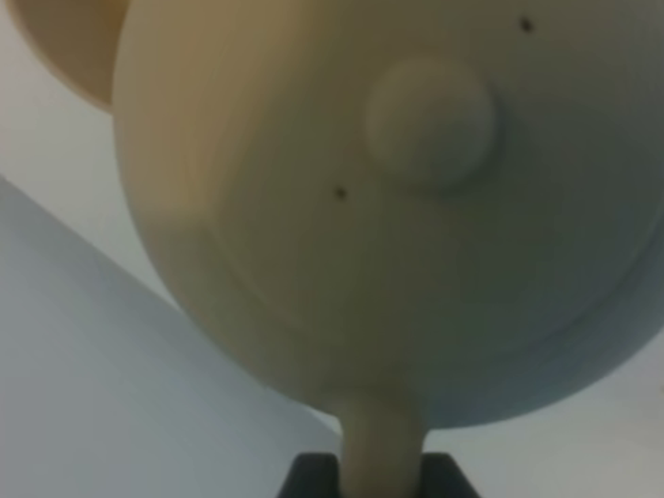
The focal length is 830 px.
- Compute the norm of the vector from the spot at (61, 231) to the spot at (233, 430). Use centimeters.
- Close to 12.4 cm.
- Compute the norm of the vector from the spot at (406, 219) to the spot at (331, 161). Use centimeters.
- Close to 1.2 cm.
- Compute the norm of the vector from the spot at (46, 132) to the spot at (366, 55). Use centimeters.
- Close to 27.0 cm.
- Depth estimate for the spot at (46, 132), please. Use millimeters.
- It's roughly 340 mm from the lens.
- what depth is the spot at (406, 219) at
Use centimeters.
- About 10.3 cm from the camera.
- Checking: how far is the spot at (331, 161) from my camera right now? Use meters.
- 0.103 m or so.
